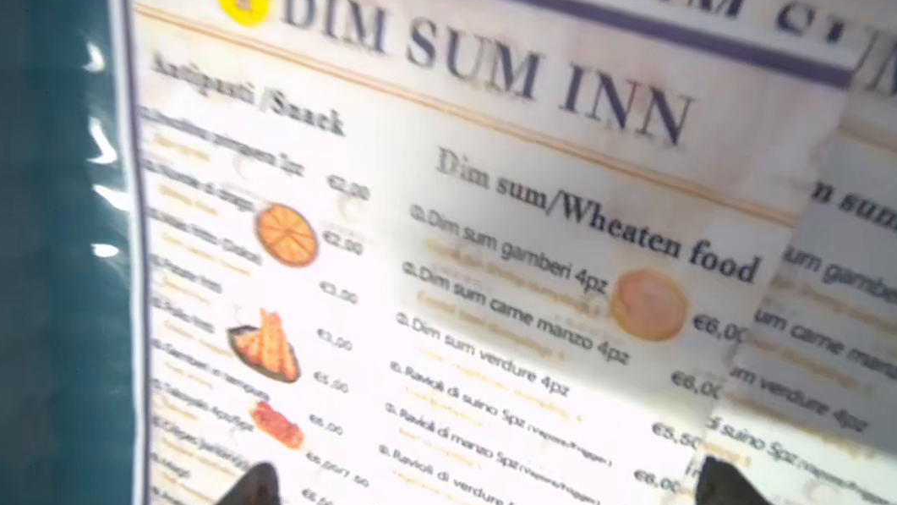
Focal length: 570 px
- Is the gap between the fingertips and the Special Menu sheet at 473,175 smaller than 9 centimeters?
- yes
